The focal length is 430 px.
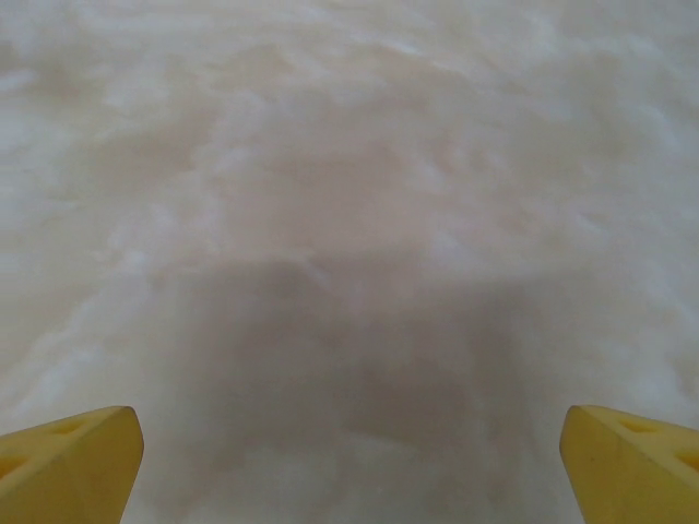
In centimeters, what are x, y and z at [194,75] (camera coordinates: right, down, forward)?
(-6.9, -8.6, 19.1)

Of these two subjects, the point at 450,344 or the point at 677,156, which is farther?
the point at 677,156

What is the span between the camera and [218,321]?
5.77 inches

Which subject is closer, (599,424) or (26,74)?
(599,424)

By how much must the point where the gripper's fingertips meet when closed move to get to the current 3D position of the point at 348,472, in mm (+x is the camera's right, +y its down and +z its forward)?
(-1, 27, 36)

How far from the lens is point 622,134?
0.18 meters

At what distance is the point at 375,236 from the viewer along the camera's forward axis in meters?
0.16

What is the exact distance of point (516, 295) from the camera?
153 millimetres

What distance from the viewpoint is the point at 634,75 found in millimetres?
199

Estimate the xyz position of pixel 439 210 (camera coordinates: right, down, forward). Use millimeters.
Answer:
(35, -22, 166)

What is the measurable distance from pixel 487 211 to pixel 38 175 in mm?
177

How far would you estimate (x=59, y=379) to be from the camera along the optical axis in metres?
0.14

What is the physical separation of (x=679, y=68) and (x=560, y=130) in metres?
0.08

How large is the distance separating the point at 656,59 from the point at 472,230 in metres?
0.14

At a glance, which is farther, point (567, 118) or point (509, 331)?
point (567, 118)

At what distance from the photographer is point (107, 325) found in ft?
0.47

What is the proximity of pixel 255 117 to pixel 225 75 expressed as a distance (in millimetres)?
28

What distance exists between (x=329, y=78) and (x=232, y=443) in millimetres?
155

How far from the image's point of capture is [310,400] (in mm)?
137

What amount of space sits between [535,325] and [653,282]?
0.05 metres

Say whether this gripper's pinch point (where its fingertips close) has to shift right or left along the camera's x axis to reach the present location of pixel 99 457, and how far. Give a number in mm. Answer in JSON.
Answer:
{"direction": "left", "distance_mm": 47}

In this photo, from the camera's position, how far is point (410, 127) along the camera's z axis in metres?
0.18

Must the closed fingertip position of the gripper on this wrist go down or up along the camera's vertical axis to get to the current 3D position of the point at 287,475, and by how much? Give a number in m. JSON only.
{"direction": "down", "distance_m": 0.027}

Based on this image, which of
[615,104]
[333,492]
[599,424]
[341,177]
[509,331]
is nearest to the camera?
[599,424]

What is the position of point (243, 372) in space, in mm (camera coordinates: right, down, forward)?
(-35, 35, 140)

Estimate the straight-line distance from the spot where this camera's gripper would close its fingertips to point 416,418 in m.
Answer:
0.05

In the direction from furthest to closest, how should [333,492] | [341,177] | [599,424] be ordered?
[341,177] > [333,492] > [599,424]
